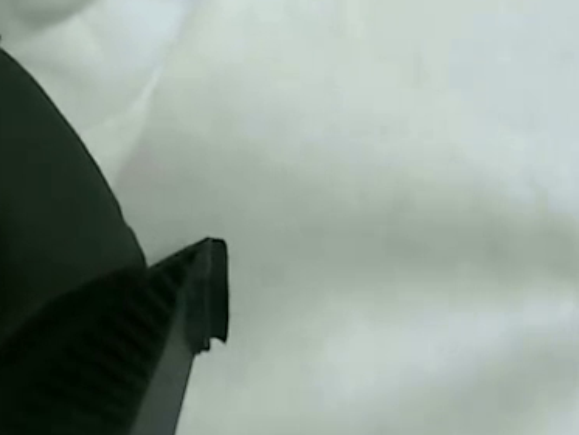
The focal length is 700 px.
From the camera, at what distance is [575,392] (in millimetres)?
135

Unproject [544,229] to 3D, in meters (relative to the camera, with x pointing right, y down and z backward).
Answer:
(0.046, 0.002, -0.129)

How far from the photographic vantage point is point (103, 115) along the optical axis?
0.399 feet

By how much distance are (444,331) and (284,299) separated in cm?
3.0

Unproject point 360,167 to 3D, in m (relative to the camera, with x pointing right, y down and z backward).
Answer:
(0.013, -0.009, -0.126)

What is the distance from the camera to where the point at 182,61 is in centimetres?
12.1

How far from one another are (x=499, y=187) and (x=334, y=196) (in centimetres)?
3.0

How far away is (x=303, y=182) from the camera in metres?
0.126

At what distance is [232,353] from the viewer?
13.1 cm

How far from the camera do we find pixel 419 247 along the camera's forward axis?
129 millimetres

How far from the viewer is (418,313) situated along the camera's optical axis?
0.431ft

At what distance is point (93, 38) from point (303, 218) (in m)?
0.049

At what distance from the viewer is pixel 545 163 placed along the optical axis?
127 mm

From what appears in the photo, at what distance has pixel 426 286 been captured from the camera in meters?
0.130

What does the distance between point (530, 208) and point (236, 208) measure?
0.174 feet

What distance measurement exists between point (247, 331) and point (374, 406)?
0.028 meters

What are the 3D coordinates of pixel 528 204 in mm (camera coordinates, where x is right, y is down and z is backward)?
(43, -2, -128)

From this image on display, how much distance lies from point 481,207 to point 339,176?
0.087ft
